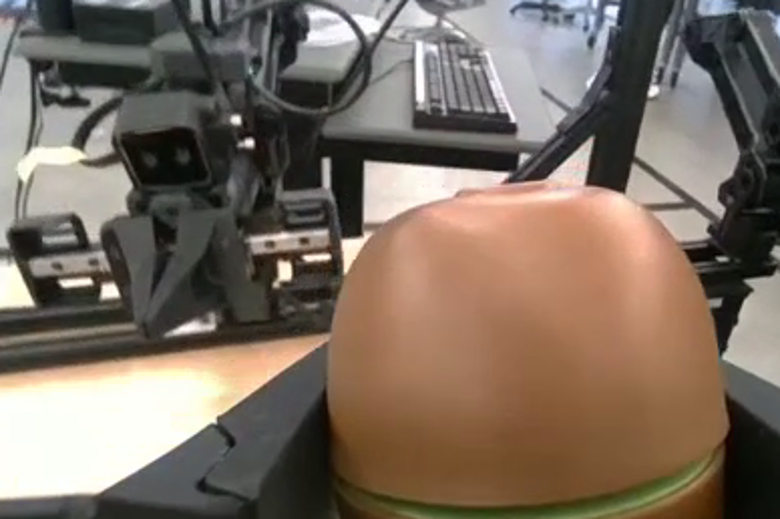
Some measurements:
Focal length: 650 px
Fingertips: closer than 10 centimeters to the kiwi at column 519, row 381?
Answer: yes
